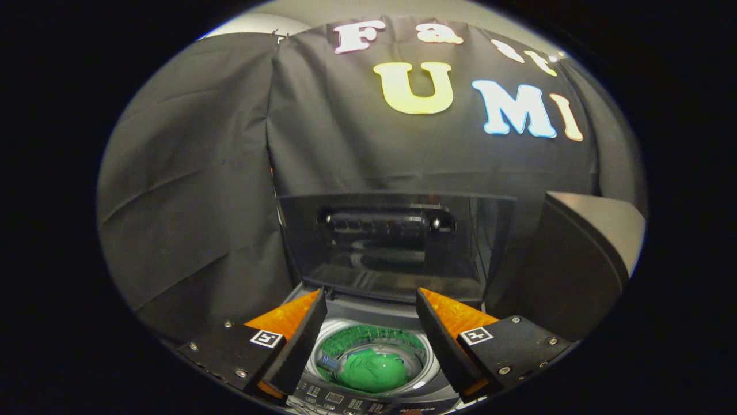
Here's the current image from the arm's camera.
What's the as-the-crow-flies distance from the surface at [489, 192] to the lid @ [397, 242]?
a) 60.8 centimeters b) 108.3 centimeters
=> a
So is the lid @ [397, 242] further from the camera than 15 centimeters, would you say?
a) No b) Yes
=> b
From where the camera sits, does the surface at [392, 211] lie nearer than the surface at [489, 192]?
a) Yes b) No
=> a
